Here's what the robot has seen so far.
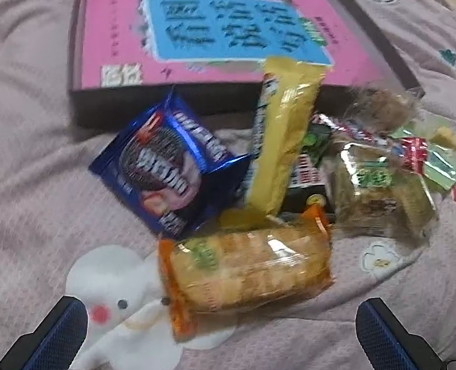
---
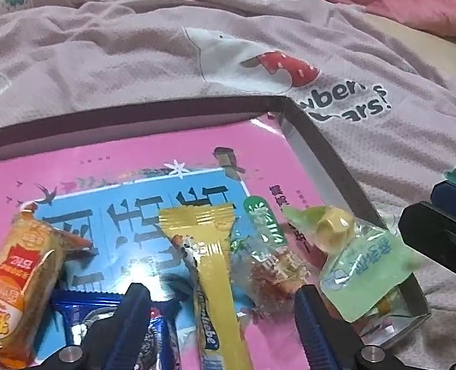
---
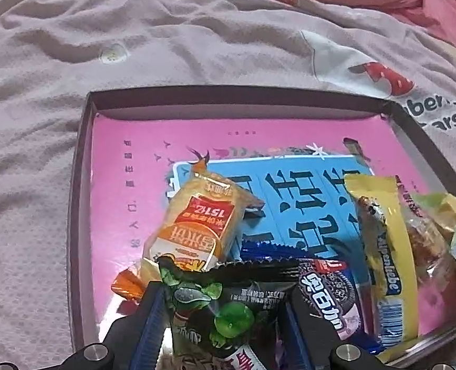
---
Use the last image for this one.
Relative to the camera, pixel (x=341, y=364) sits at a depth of 7 cm.
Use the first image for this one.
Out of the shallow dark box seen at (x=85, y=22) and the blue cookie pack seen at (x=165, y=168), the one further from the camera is the shallow dark box.
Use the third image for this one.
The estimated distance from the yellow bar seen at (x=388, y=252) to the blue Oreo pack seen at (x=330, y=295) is 4 cm.
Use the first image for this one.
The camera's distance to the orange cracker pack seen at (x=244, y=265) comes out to 15 cm.
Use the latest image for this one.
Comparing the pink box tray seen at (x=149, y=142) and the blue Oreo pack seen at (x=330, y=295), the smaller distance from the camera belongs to the blue Oreo pack.
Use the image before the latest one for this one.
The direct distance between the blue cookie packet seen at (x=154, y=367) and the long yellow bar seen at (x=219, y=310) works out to 4 cm.
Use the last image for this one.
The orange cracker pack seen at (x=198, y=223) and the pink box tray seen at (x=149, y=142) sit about 10 cm from each other.
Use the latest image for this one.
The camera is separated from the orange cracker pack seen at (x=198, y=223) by 16 cm.
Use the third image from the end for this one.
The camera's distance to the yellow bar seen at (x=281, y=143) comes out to 18 cm.
